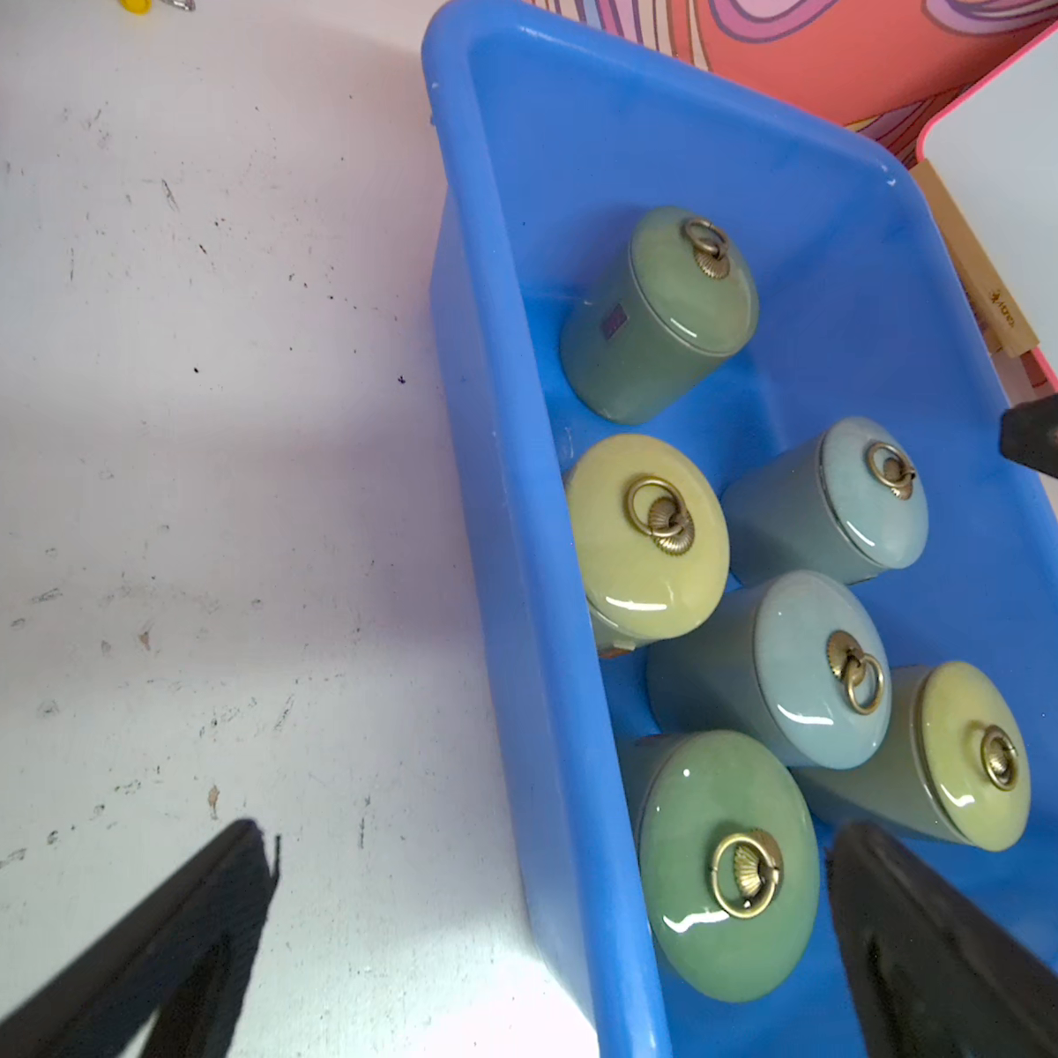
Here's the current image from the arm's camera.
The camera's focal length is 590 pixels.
[request] Tell me the distance from the viewpoint to the green canister seen at [665, 317]. Use m. Answer in JSON.
[reply] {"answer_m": 0.285}
[request] Any idea how wide the green canister seen at [665, 317] is, in m? Answer in JSON.
[reply] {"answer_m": 0.072}
[request] what's the real distance the green canister seen at [665, 317] to the bright-blue basket seen at [588, 130]
Use m. Answer in JSON.
[reply] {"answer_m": 0.090}
